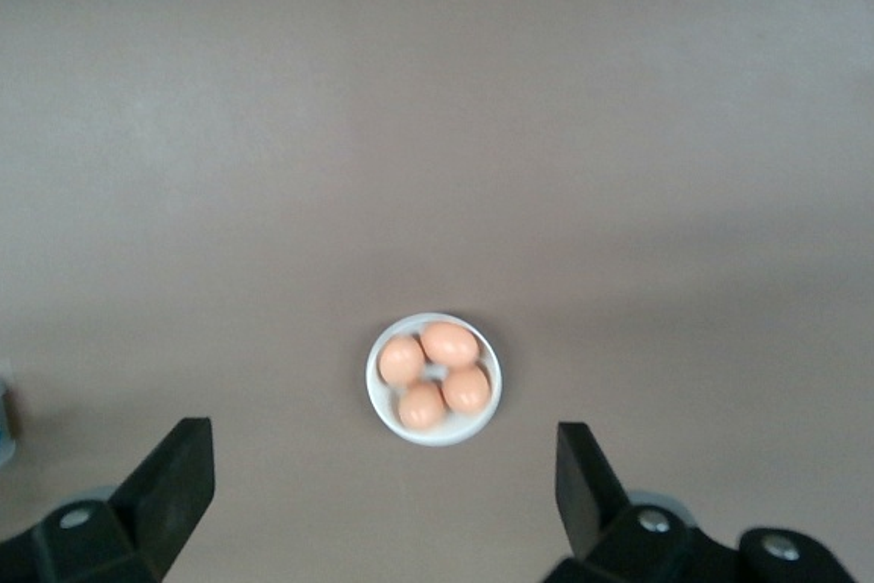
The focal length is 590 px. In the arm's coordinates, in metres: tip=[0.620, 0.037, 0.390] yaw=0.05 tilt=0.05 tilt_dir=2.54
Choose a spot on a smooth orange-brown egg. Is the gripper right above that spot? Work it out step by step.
Smooth orange-brown egg: pixel (466, 392)
Going straight down, the gripper lands at: (429, 248)
Gap right in the picture ≈ 0.033 m
Gap up in the picture ≈ -0.122 m
Picture right, in the arm's axes = (cos(yaw), sin(yaw)) = (cos(0.05), sin(0.05)) = (0.999, 0.050)
Picture up, in the arm's axes = (-sin(yaw), cos(yaw)) = (-0.050, 0.999)
Move = gap right × picture right + gap up × picture up = 0.033 × (0.999, 0.050) + (-0.122) × (-0.050, 0.999) = (0.039, -0.120) m
Goal = tip + move = (0.620, 0.037) + (0.039, -0.120) = (0.659, -0.083) m
Length of the move = √(0.039² + (-0.120)²) = 0.126 m
Lined up (within 0.02 m)? 0.126 ≥ 0.02, so no
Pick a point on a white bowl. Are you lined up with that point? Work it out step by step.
White bowl: pixel (457, 427)
Going straight down, the gripper lands at: (429, 248)
Gap right in the picture ≈ 0.025 m
Gap up in the picture ≈ -0.158 m
Picture right, in the arm's axes = (cos(yaw), sin(yaw)) = (cos(0.05), sin(0.05)) = (0.999, 0.050)
Picture up, in the arm's axes = (-sin(yaw), cos(yaw)) = (-0.050, 0.999)
Move = gap right × picture right + gap up × picture up = 0.025 × (0.999, 0.050) + (-0.158) × (-0.050, 0.999) = (0.033, -0.157) m
Goal = tip + move = (0.620, 0.037) + (0.033, -0.157) = (0.653, -0.120) m
Length of the move = √(0.033² + (-0.157)²) = 0.160 m
Lined up (within 0.02 m)? 0.160 ≥ 0.02, so no
